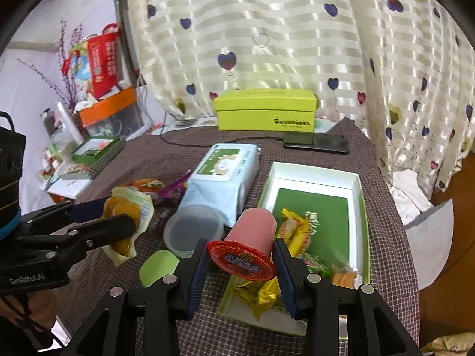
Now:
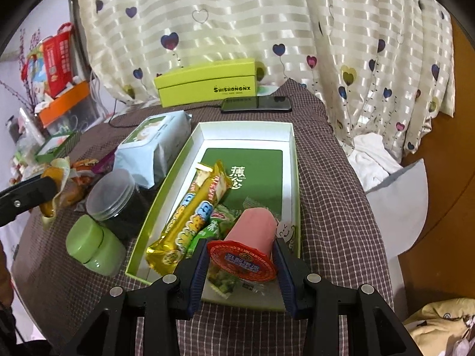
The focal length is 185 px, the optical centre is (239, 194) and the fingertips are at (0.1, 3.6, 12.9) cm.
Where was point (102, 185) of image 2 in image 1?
[184, 221]
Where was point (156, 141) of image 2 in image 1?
[239, 179]
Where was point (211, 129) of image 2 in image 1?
[284, 169]
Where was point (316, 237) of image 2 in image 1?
[374, 280]
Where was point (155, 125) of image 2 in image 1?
[231, 159]
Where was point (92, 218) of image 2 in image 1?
[175, 255]
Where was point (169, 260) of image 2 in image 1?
[269, 307]
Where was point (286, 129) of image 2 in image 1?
[352, 179]
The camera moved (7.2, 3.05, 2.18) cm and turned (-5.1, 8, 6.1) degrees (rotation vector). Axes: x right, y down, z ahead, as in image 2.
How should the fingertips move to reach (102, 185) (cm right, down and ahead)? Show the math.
Same point in image 1: (184, 221)
Lens distortion: too large to triangulate
Estimated depth ≈ 17.8 cm
Right of the camera ≈ -16.5 cm
Down from the camera ≈ -1.1 cm
Offset = (right, down, depth) - fingertips = (-16.5, -1.1, 17.8) - (0.1, 3.6, 12.9) = (-16.6, -4.7, 4.9) cm
Is that point where the fingertips would close? no
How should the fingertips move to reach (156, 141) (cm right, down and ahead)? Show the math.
Same point in image 1: (239, 179)
Lens distortion: too large to triangulate
Estimated depth ≈ 22.2 cm
Right of the camera ≈ -11.0 cm
Down from the camera ≈ -7.1 cm
Offset = (right, down, depth) - fingertips = (-11.0, -7.1, 22.2) - (0.1, 3.6, 12.9) = (-11.1, -10.7, 9.3) cm
Is that point where the fingertips would close? no
